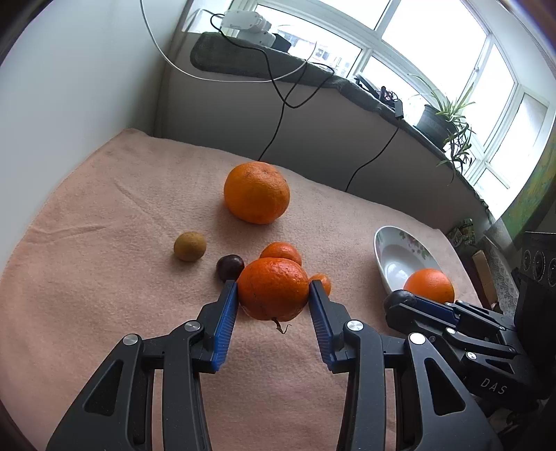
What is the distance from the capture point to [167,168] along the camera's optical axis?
9.37 inches

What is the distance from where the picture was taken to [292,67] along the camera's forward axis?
32.7 cm

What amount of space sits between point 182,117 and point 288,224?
346 mm

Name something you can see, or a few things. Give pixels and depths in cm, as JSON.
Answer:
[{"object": "mandarin", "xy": [273, 289], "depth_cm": 10.2}]

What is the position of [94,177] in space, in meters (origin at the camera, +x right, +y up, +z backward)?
(-0.207, 0.061, -0.176)

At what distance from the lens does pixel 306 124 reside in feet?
1.35

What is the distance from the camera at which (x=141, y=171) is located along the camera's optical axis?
0.22m

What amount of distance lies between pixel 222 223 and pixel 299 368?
0.505 feet

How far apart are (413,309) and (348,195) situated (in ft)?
0.95

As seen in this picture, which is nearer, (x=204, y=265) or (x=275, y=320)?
(x=275, y=320)

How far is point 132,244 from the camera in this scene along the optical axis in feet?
0.51

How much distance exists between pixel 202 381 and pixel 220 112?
44.4 centimetres

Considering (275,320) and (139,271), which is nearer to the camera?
(275,320)

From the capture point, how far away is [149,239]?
16.6cm

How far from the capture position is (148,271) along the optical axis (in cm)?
14.7

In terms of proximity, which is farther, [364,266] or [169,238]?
[364,266]

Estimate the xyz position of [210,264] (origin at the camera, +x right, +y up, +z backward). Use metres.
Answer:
(-0.054, -0.029, -0.176)

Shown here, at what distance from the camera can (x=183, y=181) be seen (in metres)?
0.23
